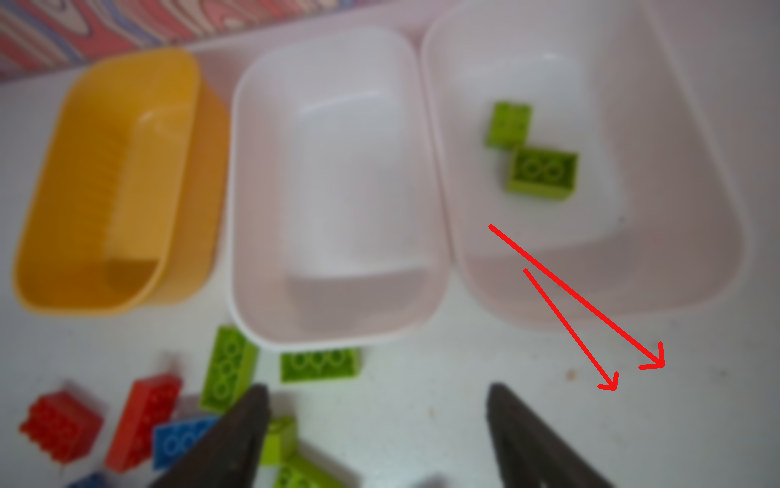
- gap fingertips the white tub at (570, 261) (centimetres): 20.9
